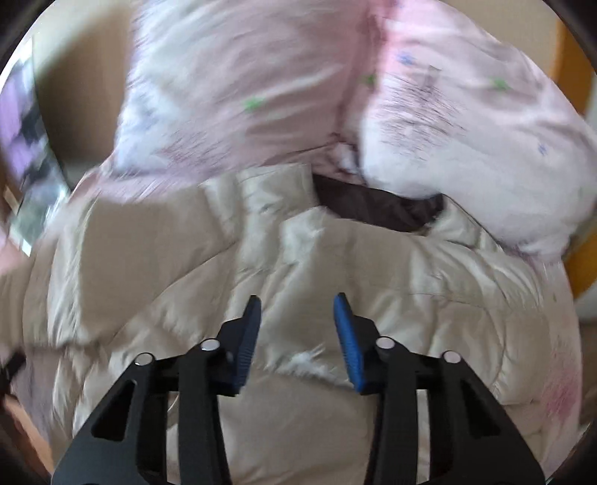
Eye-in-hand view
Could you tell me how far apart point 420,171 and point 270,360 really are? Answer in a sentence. That's roughly 0.282m.
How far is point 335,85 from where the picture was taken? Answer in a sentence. The depth is 0.255m.
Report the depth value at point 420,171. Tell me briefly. Depth: 0.266m.
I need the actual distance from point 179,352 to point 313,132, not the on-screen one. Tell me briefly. Roughly 0.301m in a straight line.
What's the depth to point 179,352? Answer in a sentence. I'd say 0.143m.
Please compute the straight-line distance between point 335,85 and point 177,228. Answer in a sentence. The distance is about 0.272m.
